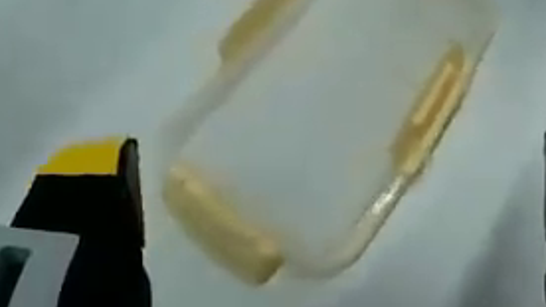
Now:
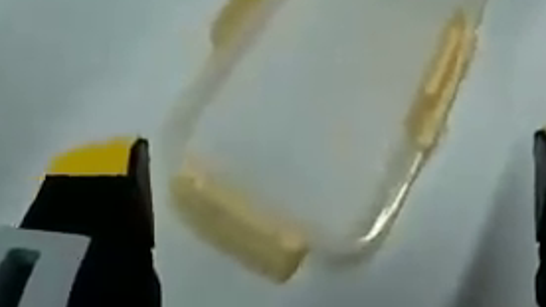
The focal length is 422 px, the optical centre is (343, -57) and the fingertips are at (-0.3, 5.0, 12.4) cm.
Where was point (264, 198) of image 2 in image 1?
[249, 206]
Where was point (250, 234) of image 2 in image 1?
[230, 238]
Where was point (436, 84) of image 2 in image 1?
[424, 114]
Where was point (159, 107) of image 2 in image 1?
[162, 110]
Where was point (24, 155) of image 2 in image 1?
[25, 143]
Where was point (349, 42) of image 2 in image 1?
[350, 69]
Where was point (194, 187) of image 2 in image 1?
[184, 189]
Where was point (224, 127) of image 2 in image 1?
[224, 136]
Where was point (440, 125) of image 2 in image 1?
[426, 154]
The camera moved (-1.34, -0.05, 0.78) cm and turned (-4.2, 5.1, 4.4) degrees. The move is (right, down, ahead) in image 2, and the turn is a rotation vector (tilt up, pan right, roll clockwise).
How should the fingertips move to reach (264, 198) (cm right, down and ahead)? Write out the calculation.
Match in image 1: (249, 206)
Lens distortion: large, but it mostly cancels out here
Without the rotation = (249, 206) rotated by (4.2, -5.1, -4.4) degrees = (233, 177)
Parallax in x = 233 - 264 = -31 px
Pixels from centre = 233 - 343 = -110 px
Depth = (focal length * move right - pixels from centre * move ahead) / parallax = (422 * (-1.34) - (-110) * 0.78) / (-31) = (-565.48 - (-85.8)) / (-31) = -479.68 / (-31) = 15.5 cm
Right of the camera ≈ -3.4 cm
Down from the camera ≈ 10.9 cm
From the fingertips = (right, down, depth) - fingertips = (-3.4, 10.9, 15.5) - (-0.3, 5.0, 12.4) = (-3.1, 5.9, 3.1) cm
Between the fingers? no
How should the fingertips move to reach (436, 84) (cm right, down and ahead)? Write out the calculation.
Match in image 1: (424, 114)
Lens distortion: large, but it mostly cancels out here
Without the rotation = (424, 114) rotated by (4.2, -5.1, -4.4) degrees = (395, 72)
Parallax in x = 395 - 436 = -41 px
Pixels from centre = 395 - 343 = 52 px
Depth = (focal length * move right - pixels from centre * move ahead) / parallax = (422 * (-1.34) - 52 * 0.78) / (-41) = (-565.48 - 40.56) / (-41) = -606.04 / (-41) = 14.8 cm
Right of the camera ≈ 3.4 cm
Down from the camera ≈ 5.2 cm
From the fingertips = (right, down, depth) - fingertips = (3.4, 5.2, 14.8) - (-0.3, 5.0, 12.4) = (3.7, 0.2, 2.4) cm
Between the fingers? no
